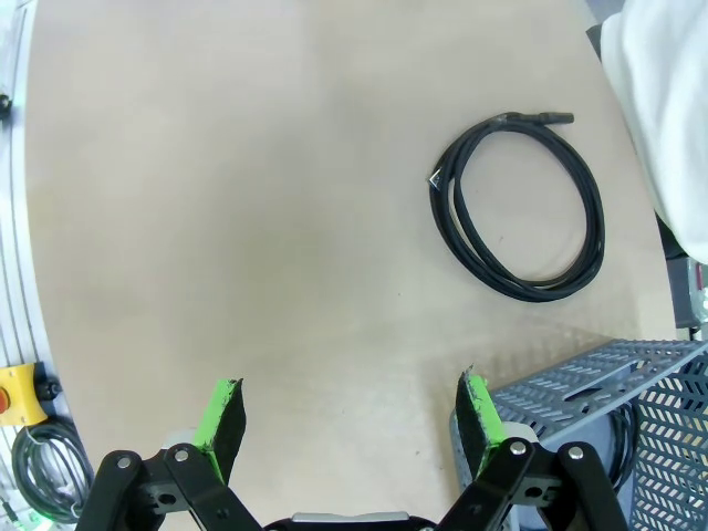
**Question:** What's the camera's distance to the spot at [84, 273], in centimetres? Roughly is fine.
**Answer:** 27 cm

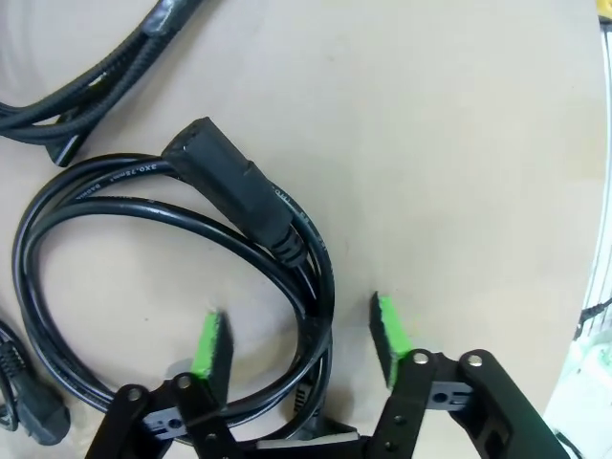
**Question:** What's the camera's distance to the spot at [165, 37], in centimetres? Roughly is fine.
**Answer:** 10 cm

